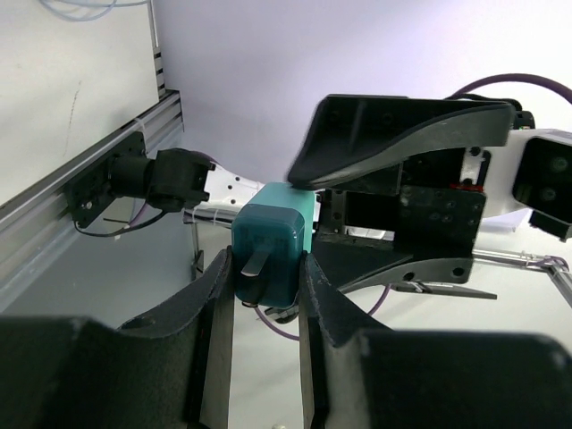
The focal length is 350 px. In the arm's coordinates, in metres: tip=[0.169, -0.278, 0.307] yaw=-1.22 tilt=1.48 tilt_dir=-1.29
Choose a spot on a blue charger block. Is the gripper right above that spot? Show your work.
Blue charger block: pixel (273, 225)
Spot straight below the gripper: left of the image
Error right in the image ≈ -0.001 m
Error up in the image ≈ 0.027 m
Image right, in the arm's axes = (cos(yaw), sin(yaw)) = (cos(-1.22), sin(-1.22)) = (0.344, -0.939)
Image up, in the arm's axes = (-sin(yaw), cos(yaw)) = (0.939, 0.344)
Move = error right * image right + error up * image up = -0.001 * (0.344, -0.939) + 0.027 * (0.939, 0.344) = (0.025, 0.010) m
New position = tip + move = (0.169, -0.278) + (0.025, 0.010) = (0.194, -0.268) m
Distance to move = sqrt(0.025^2 + 0.010^2) = 0.027 m
Lined up (within 0.02 m)? 0.027 >= 0.02, so no
